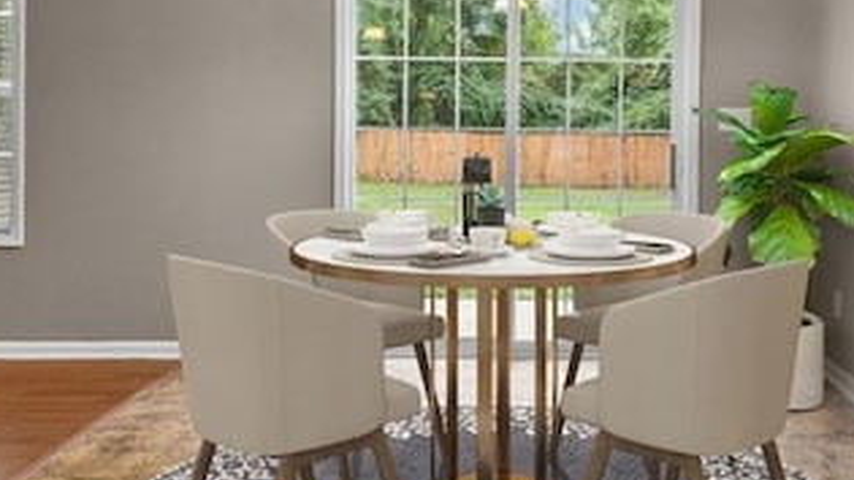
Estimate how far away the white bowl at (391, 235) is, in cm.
234.0
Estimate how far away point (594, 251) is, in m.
2.25
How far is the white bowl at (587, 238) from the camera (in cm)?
228.7
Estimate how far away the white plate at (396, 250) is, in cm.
230.3
